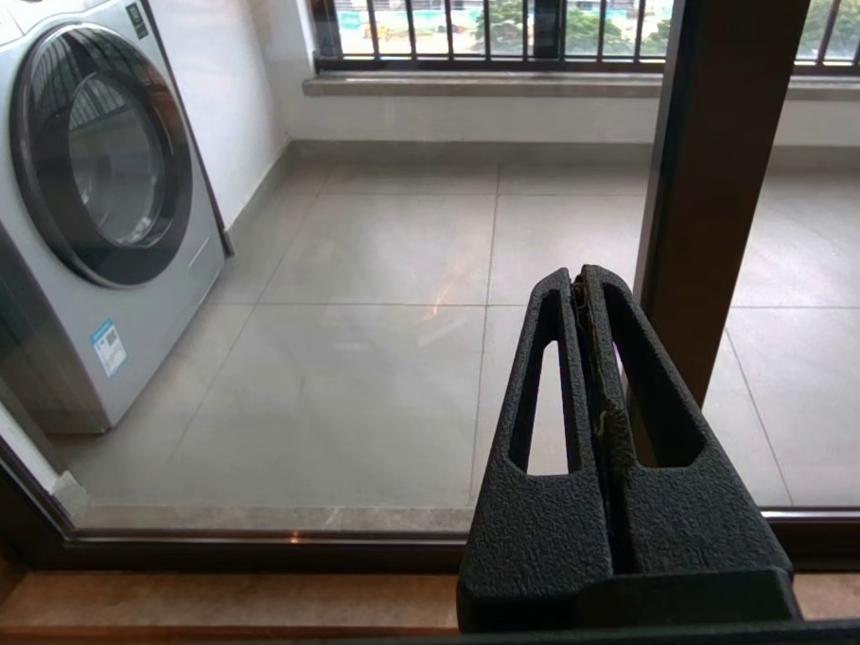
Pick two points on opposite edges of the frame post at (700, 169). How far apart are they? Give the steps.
Actual span ≈ 10.3 cm
Edge pixels: (652, 157), (761, 185)
Span in pixels = √((761 - 652)² + (185 - 157)²) = 113 px
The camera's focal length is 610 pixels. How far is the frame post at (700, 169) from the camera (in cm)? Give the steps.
Distance = focal length × actual span / span in pixels = 610 × 10.3 / 113 = 55.6 cm
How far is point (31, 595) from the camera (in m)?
0.992
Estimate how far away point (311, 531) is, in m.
1.059
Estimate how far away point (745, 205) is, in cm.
57.2
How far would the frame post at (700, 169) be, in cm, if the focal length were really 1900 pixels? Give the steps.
Distance = focal length × actual span / span in pixels = 1900 × 10.3 / 113 = 173.2 cm
